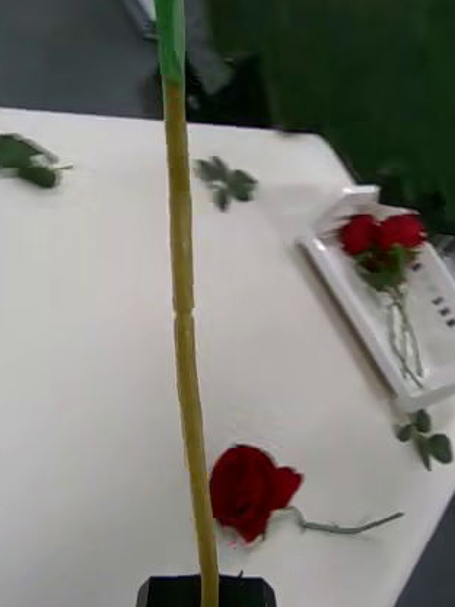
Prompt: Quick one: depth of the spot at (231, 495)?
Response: 54.6 centimetres

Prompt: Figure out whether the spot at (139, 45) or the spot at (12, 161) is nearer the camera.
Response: The spot at (12, 161)

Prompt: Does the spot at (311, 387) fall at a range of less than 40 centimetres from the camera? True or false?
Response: False

